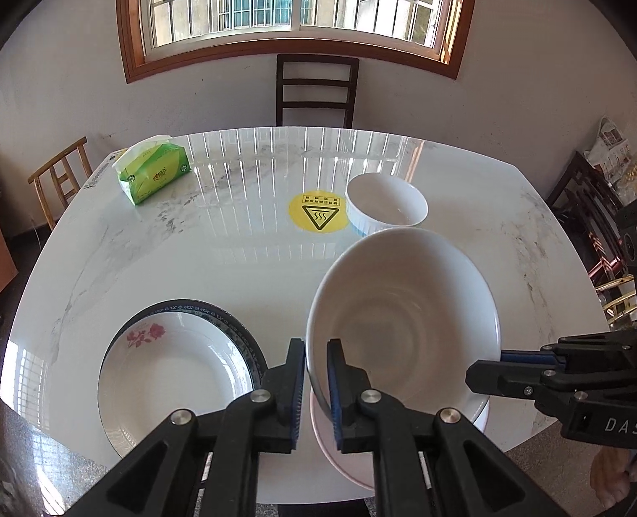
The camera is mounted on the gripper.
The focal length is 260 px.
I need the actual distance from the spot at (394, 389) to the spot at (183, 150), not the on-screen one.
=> 495 mm
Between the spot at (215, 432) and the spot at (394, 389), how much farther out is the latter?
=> 87 mm
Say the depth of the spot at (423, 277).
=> 149 mm
